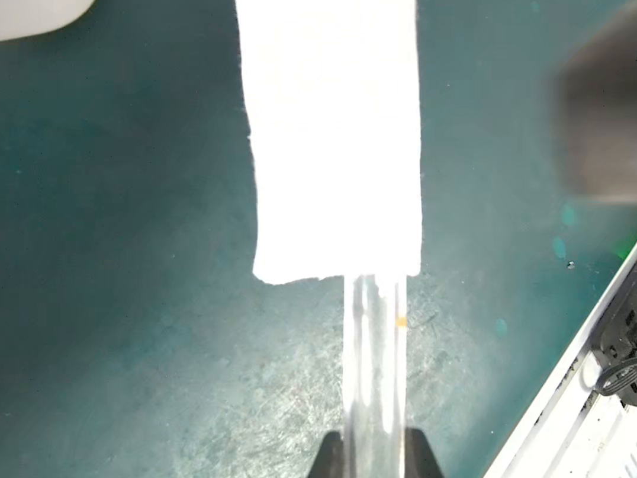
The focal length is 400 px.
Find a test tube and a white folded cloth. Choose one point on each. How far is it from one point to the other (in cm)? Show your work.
Test tube: at (373, 359), depth ≈ 8.4 cm
White folded cloth: at (333, 105), depth ≈ 8.3 cm
Gap across the image ≈ 5.0 cm
Depth gap = 8.4 - 8.3 = 0.1 cm
Total distance = √(gap across the image² + depth gap²) = √(5.0² + 0.1²) = 5.0 cm
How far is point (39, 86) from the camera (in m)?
0.18
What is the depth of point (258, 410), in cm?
20.4
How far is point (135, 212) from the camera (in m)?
0.19
